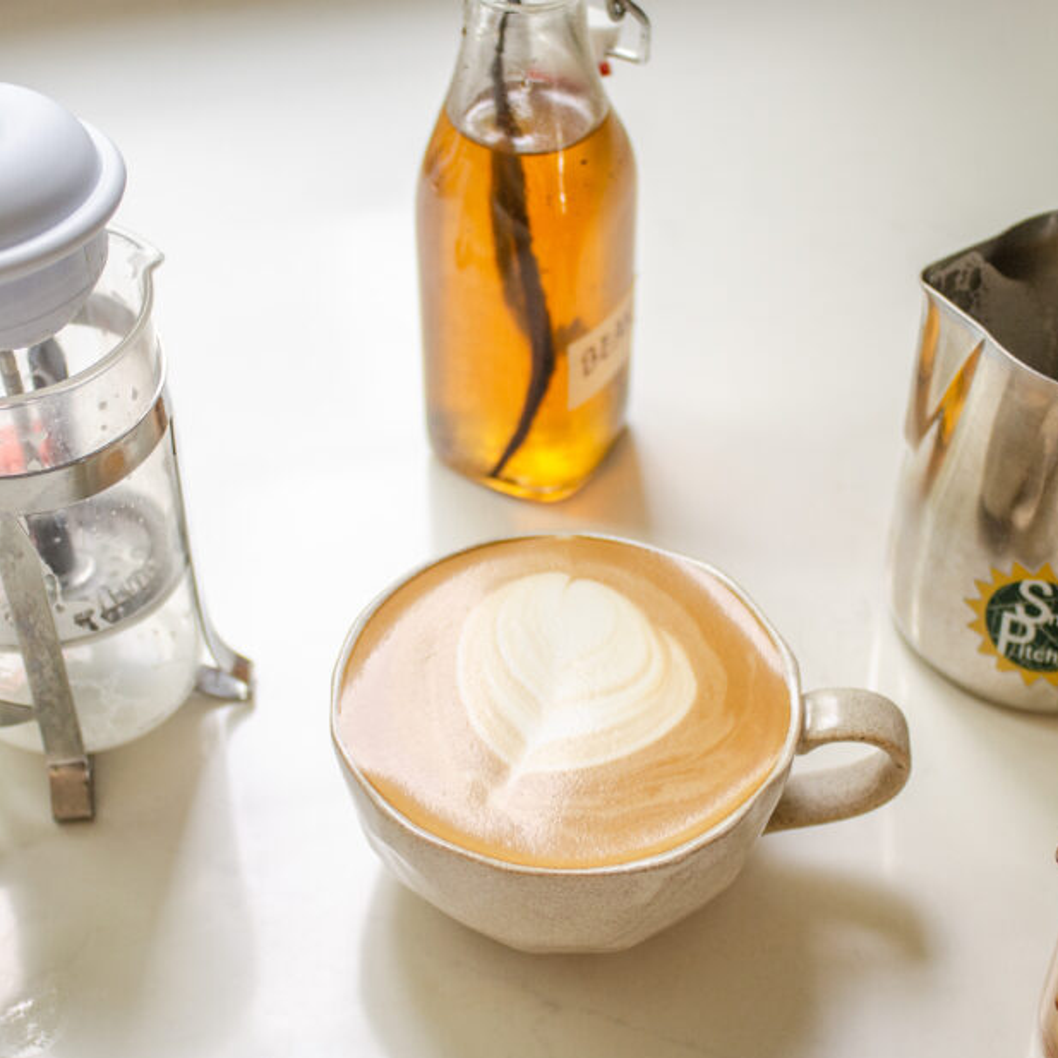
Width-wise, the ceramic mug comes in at 9 cm.
